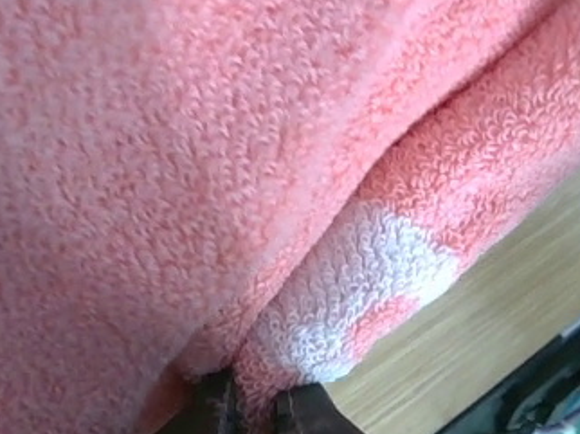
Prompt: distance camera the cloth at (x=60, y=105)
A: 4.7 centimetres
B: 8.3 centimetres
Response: B

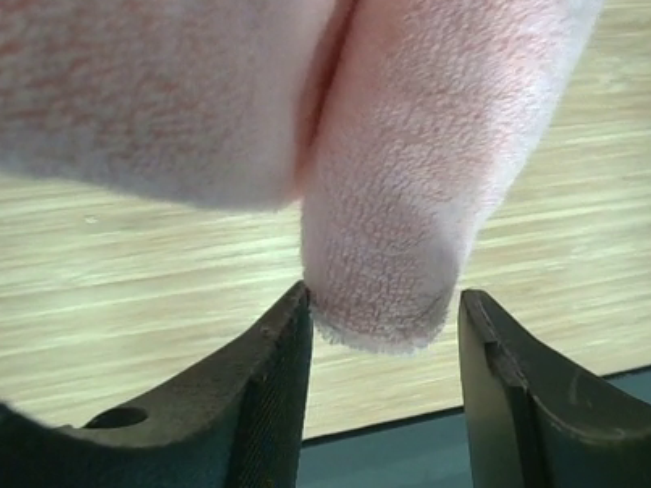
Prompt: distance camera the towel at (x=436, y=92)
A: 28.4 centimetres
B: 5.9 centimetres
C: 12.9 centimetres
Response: C

